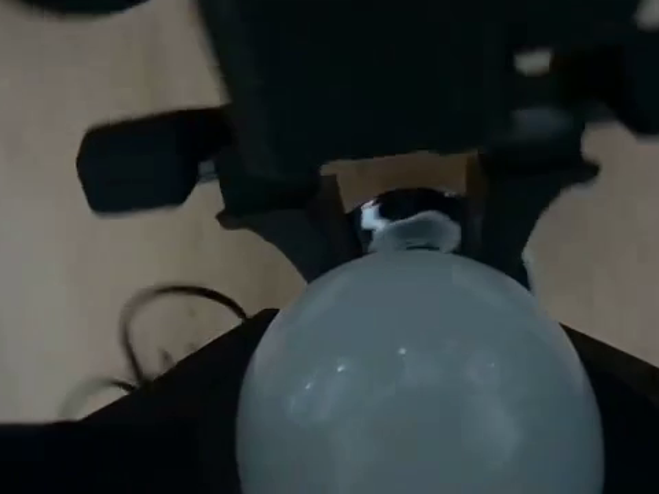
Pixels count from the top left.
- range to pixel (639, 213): 17.6 cm.
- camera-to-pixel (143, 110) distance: 22.0 cm.
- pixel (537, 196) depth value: 12.0 cm.
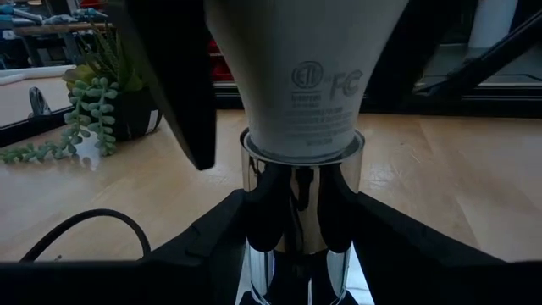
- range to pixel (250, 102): 8.1 cm.
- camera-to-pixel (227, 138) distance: 29.6 cm.
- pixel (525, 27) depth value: 25.1 cm.
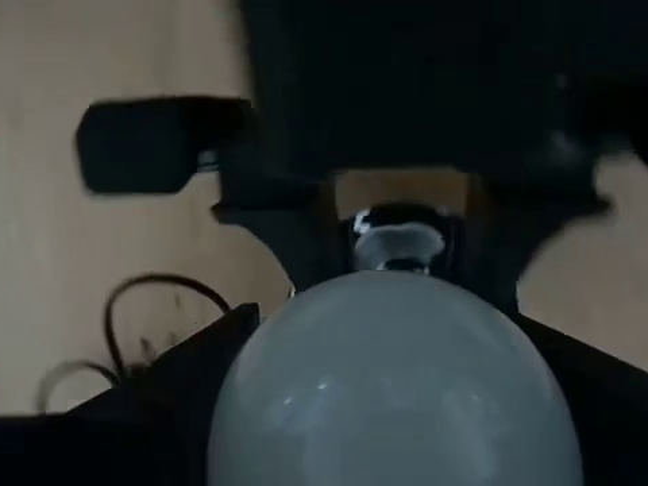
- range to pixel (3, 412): 24.0 cm.
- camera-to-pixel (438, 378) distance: 6.3 cm.
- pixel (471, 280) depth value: 13.5 cm.
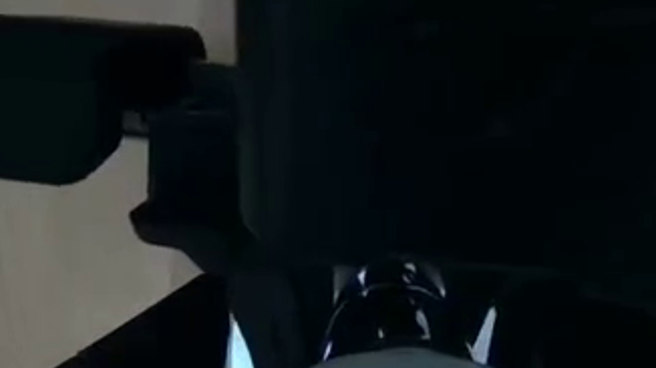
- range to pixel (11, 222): 23.0 cm.
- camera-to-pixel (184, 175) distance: 10.5 cm.
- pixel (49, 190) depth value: 22.8 cm.
